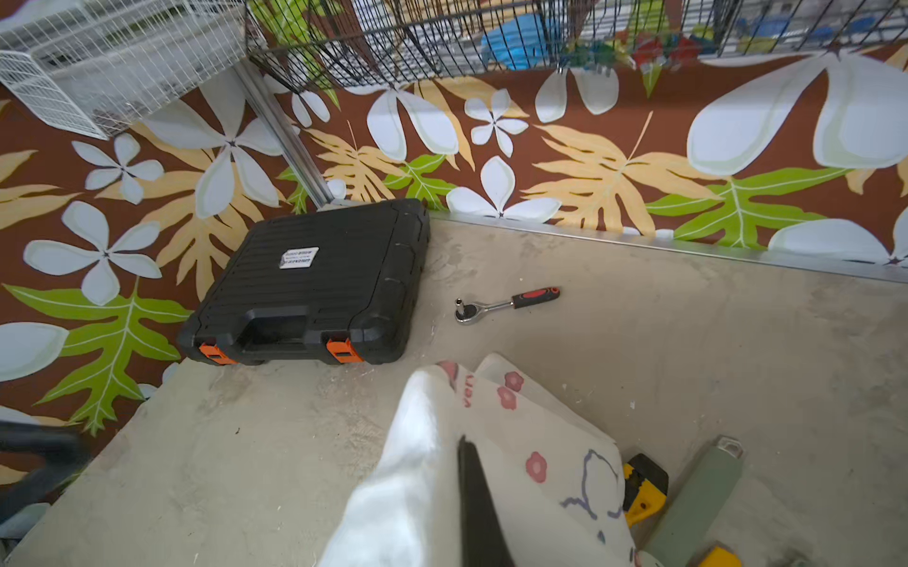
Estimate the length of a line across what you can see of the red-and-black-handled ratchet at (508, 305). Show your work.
True size ≈ 13.4 cm
Edge pixels: (455, 312), (550, 300)
Size in the image = √((550 - 455)² + (312 - 300)²) = 96 px
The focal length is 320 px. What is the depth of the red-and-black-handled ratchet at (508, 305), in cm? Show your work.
Depth = focal length × true size / size in the image = 320 × 13.4 / 96 = 44.7 cm
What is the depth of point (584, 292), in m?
0.448
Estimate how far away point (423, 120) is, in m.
0.534
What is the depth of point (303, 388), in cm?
46.9
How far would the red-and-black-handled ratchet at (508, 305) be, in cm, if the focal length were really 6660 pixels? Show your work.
Depth = focal length × true size / size in the image = 6660 × 13.4 / 96 = 929.6 cm
